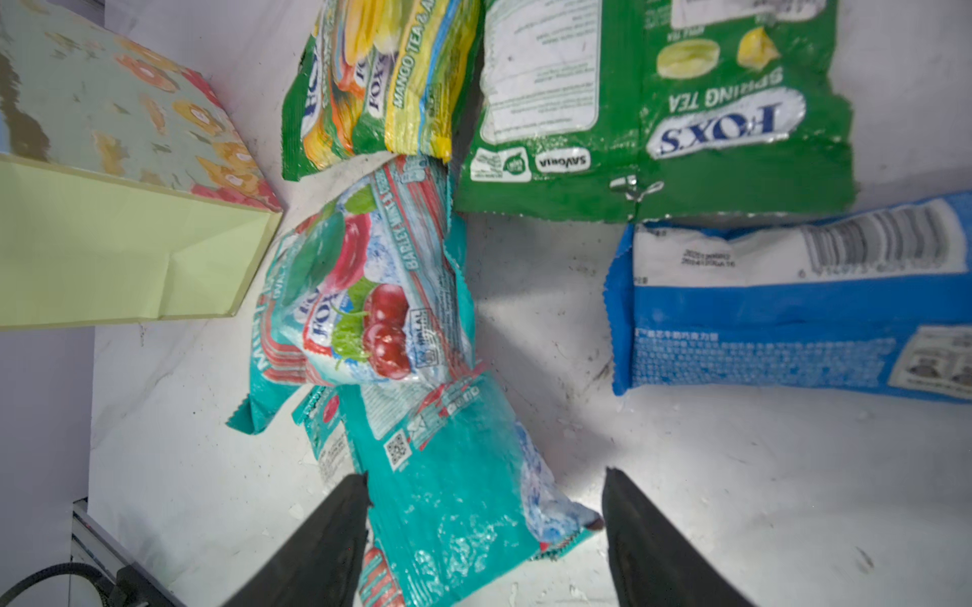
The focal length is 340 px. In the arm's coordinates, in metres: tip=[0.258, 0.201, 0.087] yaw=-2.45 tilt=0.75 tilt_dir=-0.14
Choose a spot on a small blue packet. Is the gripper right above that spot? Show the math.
Small blue packet: at (788, 315)
Spot straight below the gripper: (561, 417)
Gap right in the image ≈ 0.078 m
Gap up in the image ≈ 0.044 m
Image right, in the arm's axes = (cos(yaw), sin(yaw)) = (cos(-2.45), sin(-2.45)) = (-0.770, -0.638)
Image up, in the arm's axes = (-sin(yaw), cos(yaw)) = (0.638, -0.770)
Move = gap right × image right + gap up × image up = 0.078 × (-0.770, -0.638) + 0.044 × (0.638, -0.770) = (-0.032, -0.084) m
Goal = tip + move = (0.258, 0.201) + (-0.032, -0.084) = (0.226, 0.117) m
Distance to move = √((-0.032)² + (-0.084)²) = 0.090 m
Lined up (within 0.02 m)? 0.090 ≥ 0.02, so no
